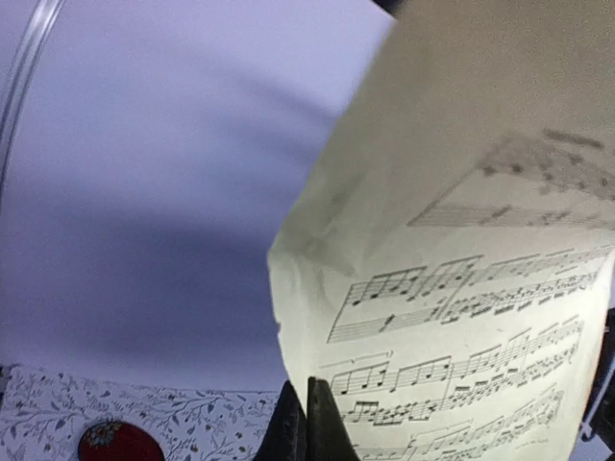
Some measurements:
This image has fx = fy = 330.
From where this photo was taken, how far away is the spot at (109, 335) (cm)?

The distance between the lens and the spot at (109, 335) is 54.9 cm.

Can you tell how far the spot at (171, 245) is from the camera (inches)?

The spot at (171, 245) sits 21.6 in from the camera.

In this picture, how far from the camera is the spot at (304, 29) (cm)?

From the lens, the spot at (304, 29) is about 50.9 cm away.

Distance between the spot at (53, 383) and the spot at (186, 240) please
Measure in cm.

Going straight from the spot at (53, 383) to the spot at (186, 240) covers 43.3 cm.

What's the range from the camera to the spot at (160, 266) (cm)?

The spot at (160, 266) sits 55.4 cm from the camera.

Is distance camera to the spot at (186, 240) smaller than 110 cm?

yep

